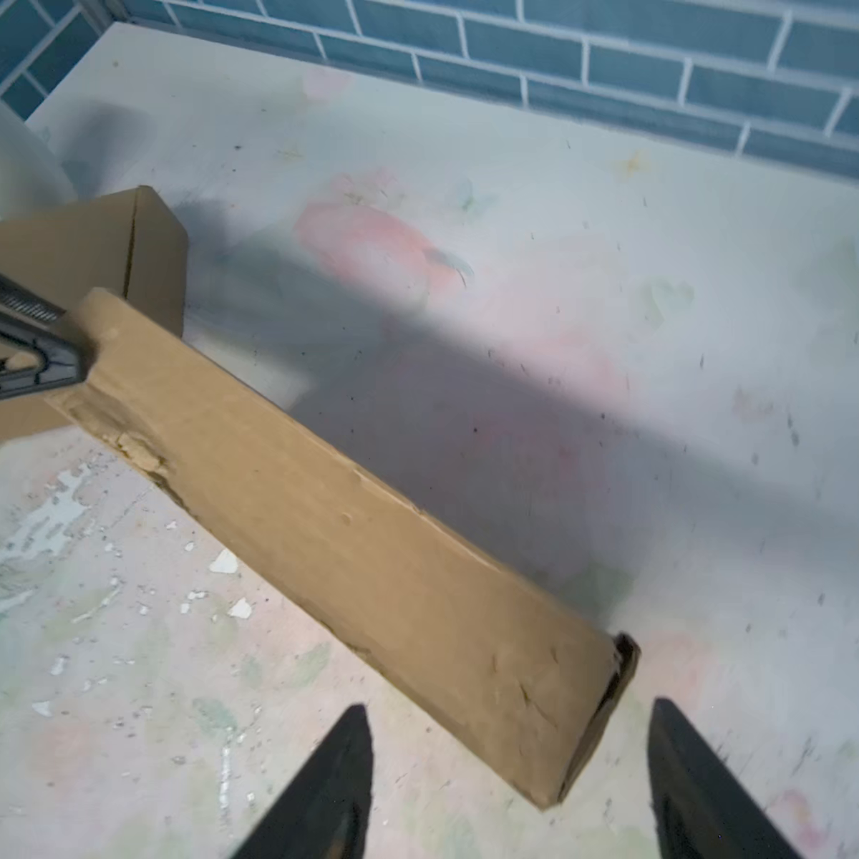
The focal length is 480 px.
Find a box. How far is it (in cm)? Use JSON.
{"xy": [516, 675], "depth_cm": 15.5}
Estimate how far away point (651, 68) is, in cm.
42.7
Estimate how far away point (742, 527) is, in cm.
32.5
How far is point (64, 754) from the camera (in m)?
0.316
